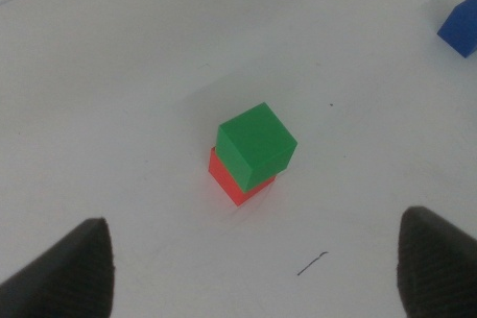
Suppose you drive the end effector forward by 40 centimeters. Would you still come up short of the green cube at [256, 144]? Answer: no
